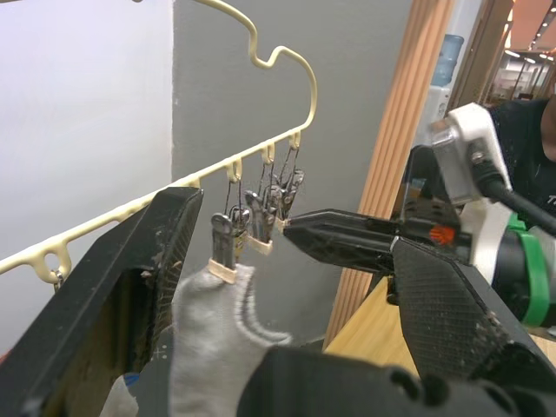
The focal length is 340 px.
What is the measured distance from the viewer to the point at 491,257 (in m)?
0.161

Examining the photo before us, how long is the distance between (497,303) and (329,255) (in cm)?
11.9

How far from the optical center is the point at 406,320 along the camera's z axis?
0.307 feet

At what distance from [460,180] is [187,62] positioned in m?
0.740

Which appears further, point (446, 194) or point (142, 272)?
point (446, 194)

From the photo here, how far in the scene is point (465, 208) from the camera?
16.3cm

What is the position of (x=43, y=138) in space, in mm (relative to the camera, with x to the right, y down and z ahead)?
(-443, -133, 642)

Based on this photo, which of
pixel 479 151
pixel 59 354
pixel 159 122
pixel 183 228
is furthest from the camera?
pixel 159 122

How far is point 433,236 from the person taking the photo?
17.2 centimetres

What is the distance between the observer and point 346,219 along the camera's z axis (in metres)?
0.193

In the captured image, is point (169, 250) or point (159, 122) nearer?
point (169, 250)

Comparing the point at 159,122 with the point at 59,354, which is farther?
the point at 159,122

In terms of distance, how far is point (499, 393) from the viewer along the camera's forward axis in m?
0.055

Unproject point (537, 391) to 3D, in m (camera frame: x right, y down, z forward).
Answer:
(0.048, 0.034, 0.062)

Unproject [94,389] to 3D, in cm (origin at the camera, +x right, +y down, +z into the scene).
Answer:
(-3.4, 3.3, 6.2)

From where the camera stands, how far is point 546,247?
165mm

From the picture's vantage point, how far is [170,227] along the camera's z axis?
2.99 inches

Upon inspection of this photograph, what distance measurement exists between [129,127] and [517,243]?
772mm

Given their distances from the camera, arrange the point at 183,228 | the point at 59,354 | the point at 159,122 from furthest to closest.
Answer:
1. the point at 159,122
2. the point at 183,228
3. the point at 59,354

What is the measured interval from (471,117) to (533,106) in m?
0.927

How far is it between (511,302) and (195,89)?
2.486 feet

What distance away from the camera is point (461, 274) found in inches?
3.01
